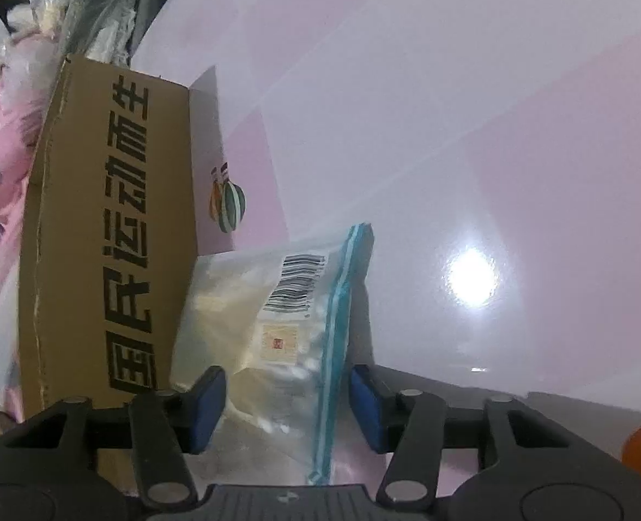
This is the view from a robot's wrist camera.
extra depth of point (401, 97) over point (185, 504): 0.102 m.
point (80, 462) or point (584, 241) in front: Point (80, 462).
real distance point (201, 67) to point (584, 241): 0.294 m.
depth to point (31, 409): 0.296 m.
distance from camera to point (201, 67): 0.291 m.
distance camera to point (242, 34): 0.251 m.
